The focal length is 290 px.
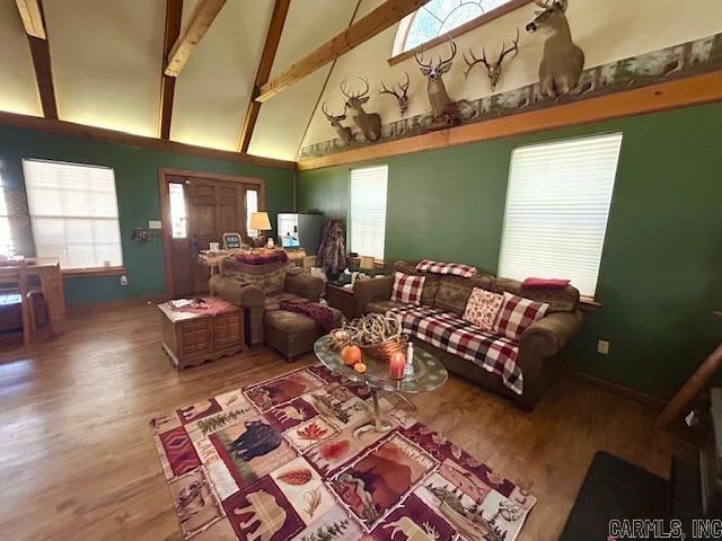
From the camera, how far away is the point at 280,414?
7.07 feet

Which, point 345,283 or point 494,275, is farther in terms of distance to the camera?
point 345,283

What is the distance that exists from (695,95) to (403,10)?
2.26 metres

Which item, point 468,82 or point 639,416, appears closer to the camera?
point 639,416

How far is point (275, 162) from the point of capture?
587 centimetres

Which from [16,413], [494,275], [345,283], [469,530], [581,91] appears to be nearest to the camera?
[469,530]

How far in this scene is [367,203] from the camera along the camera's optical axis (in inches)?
189

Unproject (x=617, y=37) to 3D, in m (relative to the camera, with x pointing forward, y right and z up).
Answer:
(2.44, 2.13, 1.93)

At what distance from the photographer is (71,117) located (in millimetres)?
3951

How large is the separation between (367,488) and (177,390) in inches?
69.4

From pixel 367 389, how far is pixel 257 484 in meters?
1.09

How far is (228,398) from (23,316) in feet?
9.06

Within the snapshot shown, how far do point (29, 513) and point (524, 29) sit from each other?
498 cm

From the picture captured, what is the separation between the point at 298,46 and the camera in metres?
4.36

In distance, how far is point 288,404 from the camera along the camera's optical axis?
2.27 metres

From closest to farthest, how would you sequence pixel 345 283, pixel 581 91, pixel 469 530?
pixel 469 530
pixel 581 91
pixel 345 283

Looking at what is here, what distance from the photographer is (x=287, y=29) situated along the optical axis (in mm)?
4074

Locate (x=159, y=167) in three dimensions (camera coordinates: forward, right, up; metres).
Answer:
(4.70, -3.22, 1.65)

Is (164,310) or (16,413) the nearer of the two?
(16,413)

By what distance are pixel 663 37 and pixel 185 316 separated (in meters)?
4.53

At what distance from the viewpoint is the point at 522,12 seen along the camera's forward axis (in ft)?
9.46

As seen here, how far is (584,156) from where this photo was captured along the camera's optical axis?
267 cm

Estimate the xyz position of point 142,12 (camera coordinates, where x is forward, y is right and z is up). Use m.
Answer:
(3.35, -2.49, 2.94)
